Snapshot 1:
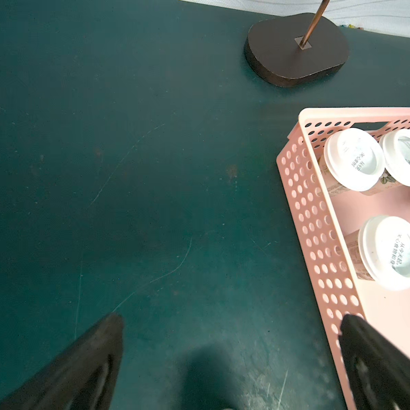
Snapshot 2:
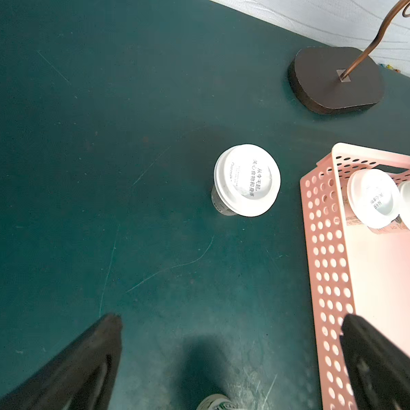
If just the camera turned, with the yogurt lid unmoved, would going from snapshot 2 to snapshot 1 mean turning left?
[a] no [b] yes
b

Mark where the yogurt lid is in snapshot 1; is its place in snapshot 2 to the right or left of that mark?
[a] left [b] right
a

